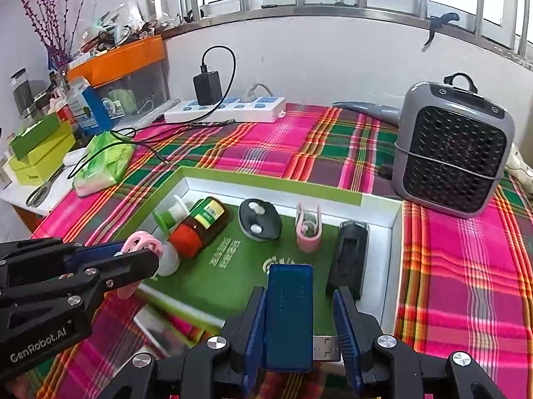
Query: Placing cropped thumbnails of the black oval key fob and the grey portable heater side by side in their original left-to-right order, which would be at the left end, the black oval key fob or the grey portable heater?
Result: The black oval key fob.
Query: If you read the image row by row starting at the bottom edge, which of the black oval key fob or the grey portable heater comes up first?
Result: The black oval key fob.
Query: Cropping steadily from the right border, which object starts losing pixels first: the black rectangular block at [347, 259] or the grey portable heater?
Result: The grey portable heater.
Query: If the wrist rolled 180 degrees so the camera is upside down, would the black rectangular block at [347, 259] show up to the left or right of the black oval key fob?
Result: Left.
Query: In top-left-origin pixel coordinates, is the y of the black rectangular block at [347, 259] minus the y of the grey portable heater positive or negative?
Result: Positive.
